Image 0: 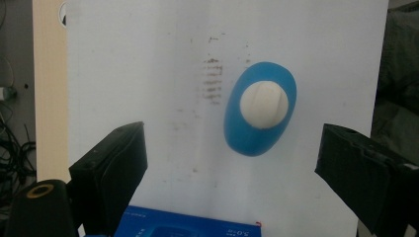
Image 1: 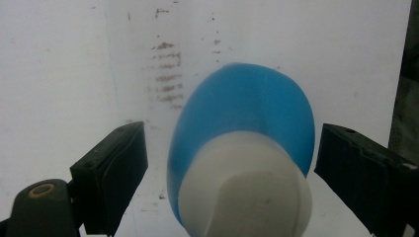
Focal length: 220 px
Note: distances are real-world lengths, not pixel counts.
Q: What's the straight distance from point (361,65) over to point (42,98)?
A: Straight line: 35.7cm.
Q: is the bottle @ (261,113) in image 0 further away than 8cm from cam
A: Yes.
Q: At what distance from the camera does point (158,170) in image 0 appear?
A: Roughly 37.0cm.
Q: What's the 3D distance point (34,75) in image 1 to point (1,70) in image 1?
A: Somewhere around 4.0cm.
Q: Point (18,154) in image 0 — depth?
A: Maybe 122.0cm.
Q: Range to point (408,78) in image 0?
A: Looks like 38.7cm.
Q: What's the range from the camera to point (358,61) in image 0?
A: Its depth is about 30.5cm.
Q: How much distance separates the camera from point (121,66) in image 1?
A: About 23.6cm.
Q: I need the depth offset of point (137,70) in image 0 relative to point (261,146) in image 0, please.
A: Point (137,70) in image 0 is farther by 18.3cm.
